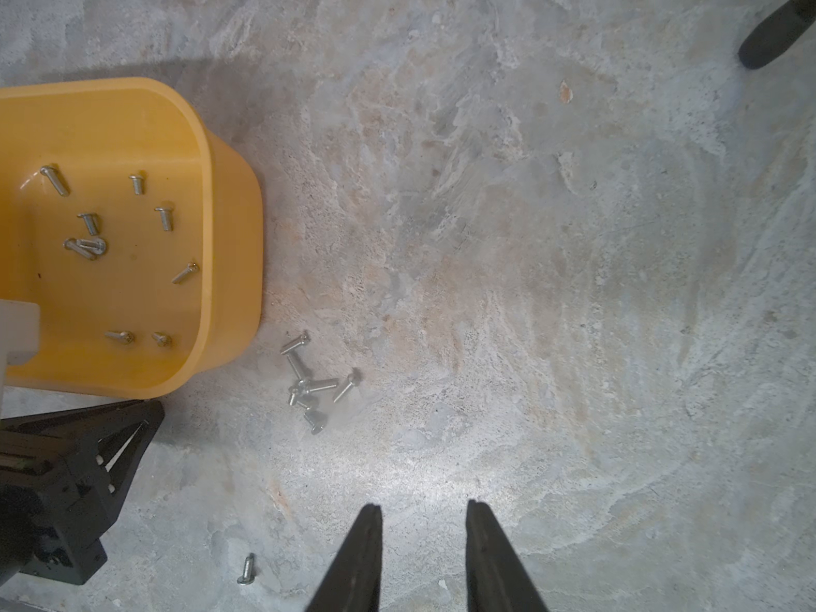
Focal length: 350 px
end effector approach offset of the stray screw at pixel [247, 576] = 9.2 centimeters
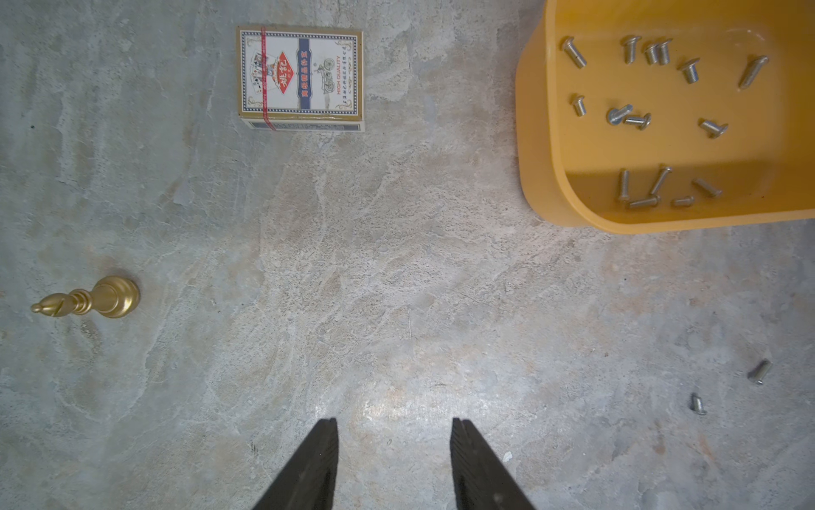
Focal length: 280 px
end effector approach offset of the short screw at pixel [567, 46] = 20.5 centimeters
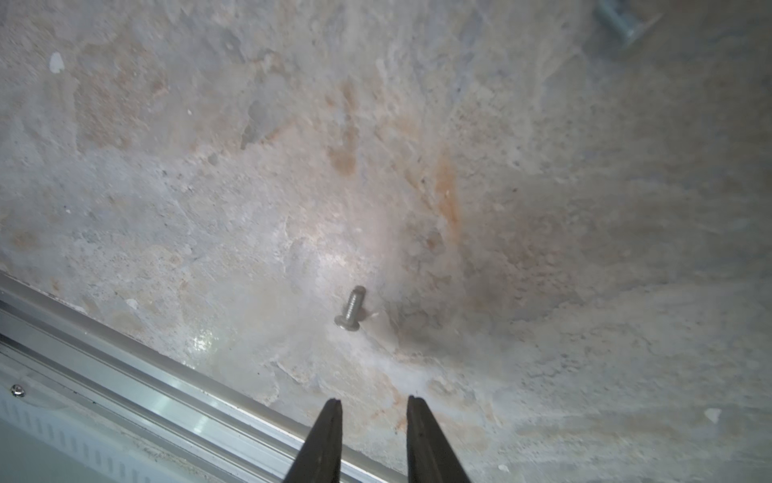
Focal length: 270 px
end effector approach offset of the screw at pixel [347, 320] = 3.9 centimeters
